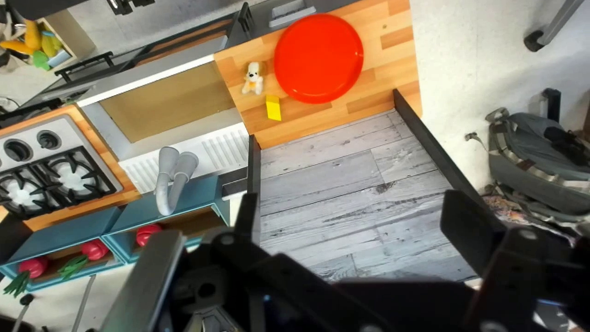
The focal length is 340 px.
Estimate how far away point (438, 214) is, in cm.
49.7
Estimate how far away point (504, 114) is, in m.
1.45
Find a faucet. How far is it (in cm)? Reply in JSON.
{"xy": [171, 166], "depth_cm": 62.6}
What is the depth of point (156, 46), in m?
1.06
